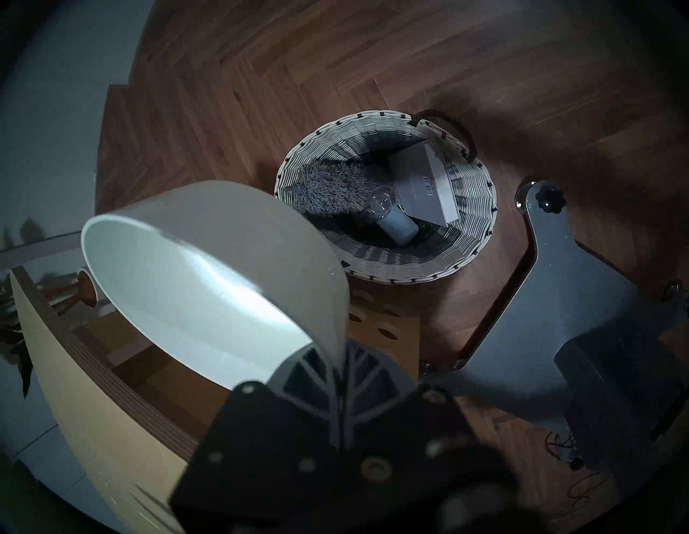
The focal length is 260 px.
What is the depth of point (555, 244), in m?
0.60
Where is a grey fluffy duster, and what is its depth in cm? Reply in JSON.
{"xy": [336, 186], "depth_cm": 57.1}
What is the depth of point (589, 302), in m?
0.61
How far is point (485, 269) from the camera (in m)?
0.75
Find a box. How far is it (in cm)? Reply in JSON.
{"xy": [428, 182], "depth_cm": 48.8}
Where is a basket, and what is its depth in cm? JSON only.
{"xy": [481, 224], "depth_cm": 46.8}
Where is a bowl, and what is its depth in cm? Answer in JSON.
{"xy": [209, 275], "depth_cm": 16.4}
